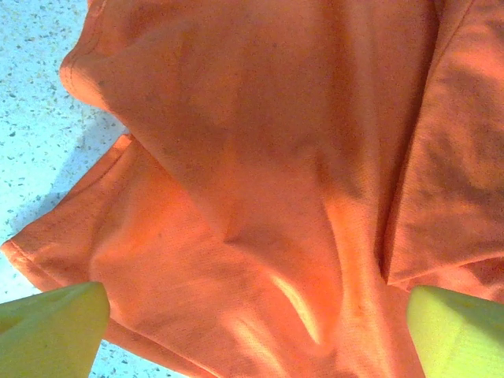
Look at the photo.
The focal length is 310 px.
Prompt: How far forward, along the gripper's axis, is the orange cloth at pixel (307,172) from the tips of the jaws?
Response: Along the tool axis, the orange cloth at pixel (307,172) sits beyond the tool tip by 11.5 centimeters.

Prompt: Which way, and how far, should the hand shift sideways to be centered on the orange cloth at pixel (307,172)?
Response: The lateral move that lines the hand up with the orange cloth at pixel (307,172) is 3.3 centimeters right.

